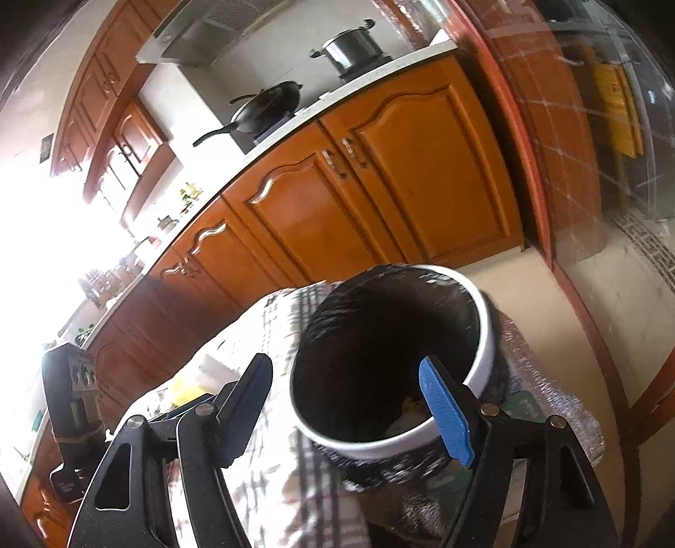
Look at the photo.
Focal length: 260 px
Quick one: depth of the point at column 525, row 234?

Its depth is about 79.7 centimeters.

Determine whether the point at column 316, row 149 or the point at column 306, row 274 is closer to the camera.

The point at column 316, row 149 is in front.

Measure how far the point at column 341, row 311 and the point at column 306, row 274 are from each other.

Around 75.2 centimeters.

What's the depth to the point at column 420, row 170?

Close to 70.4 centimeters.

